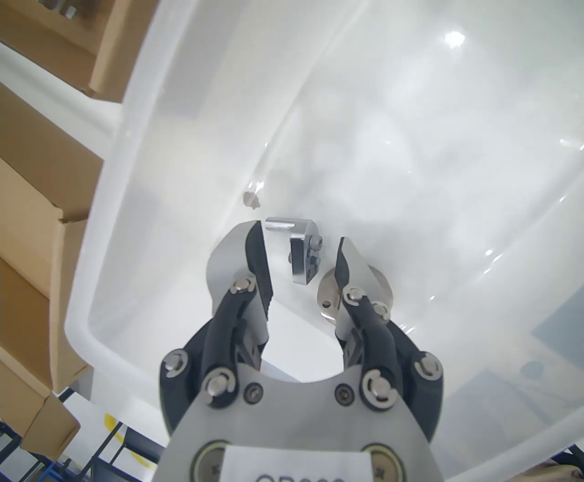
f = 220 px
Question: How far does the camera sit from the spot at pixel x=472, y=334? Give it in cm. Roughly is fine. Format: JSON
Answer: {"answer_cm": 17}

Question: From where this photo was taken, how far away is the small metal bracket near x=303, y=253? Give it in cm. Roughly is fine. Format: JSON
Answer: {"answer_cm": 13}

Question: closest to cam between the tiny metal scrap near x=250, y=199 and the spot at pixel x=289, y=459? Format: JSON
Answer: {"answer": "spot at pixel x=289, y=459"}

Question: Where along the depth axis is the round metal flange near x=328, y=293, counting from the camera? Give it in cm. Roughly is fine. Format: JSON
Answer: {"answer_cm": 15}

Question: Going by depth from the camera, is the spot at pixel x=72, y=366 the nearer one relative to the spot at pixel x=316, y=139? Format: JSON
Answer: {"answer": false}

Question: Work out whether the spot at pixel x=193, y=199 or the spot at pixel x=278, y=112 is the more distant one. Format: JSON
Answer: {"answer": "spot at pixel x=193, y=199"}

